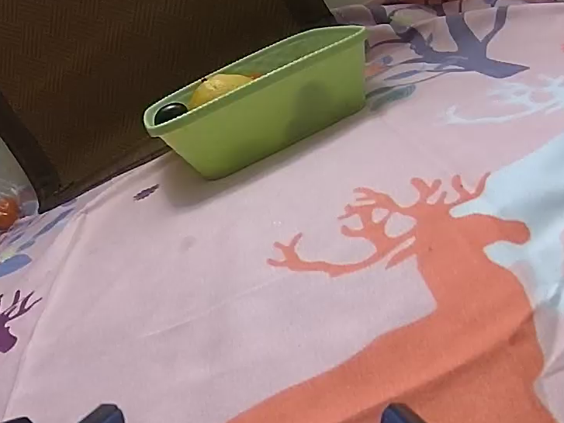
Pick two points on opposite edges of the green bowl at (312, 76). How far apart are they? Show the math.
Real span: about 14.8 cm
Edge pixels: (171, 147), (364, 55)
Span in pixels = sqrt((364 - 171)^2 + (147 - 55)^2) = 214 px
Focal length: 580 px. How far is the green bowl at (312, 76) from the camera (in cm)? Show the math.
Depth = focal length * real span / span in pixels = 580 * 14.8 / 214 = 40.1 cm
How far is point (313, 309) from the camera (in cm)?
22.8
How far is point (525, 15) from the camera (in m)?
0.39
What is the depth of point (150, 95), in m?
0.60
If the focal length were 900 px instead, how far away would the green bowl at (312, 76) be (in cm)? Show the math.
Depth = focal length * real span / span in pixels = 900 * 14.8 / 214 = 62.2 cm
